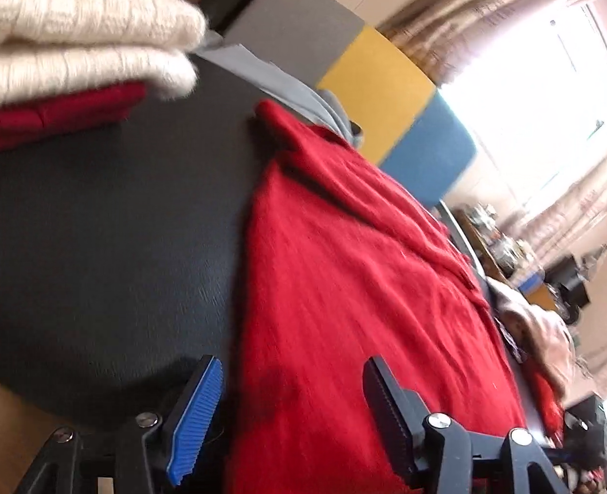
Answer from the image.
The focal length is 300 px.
At which pixel can you see the black table, and how far away, in inches?
Answer: (79, 242), 5.0 inches
Give a pixel on a red sweater, and its distance along the optical axis in inches.
Answer: (347, 291), 8.5 inches
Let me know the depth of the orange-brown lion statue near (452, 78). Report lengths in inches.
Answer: No orange-brown lion statue in view
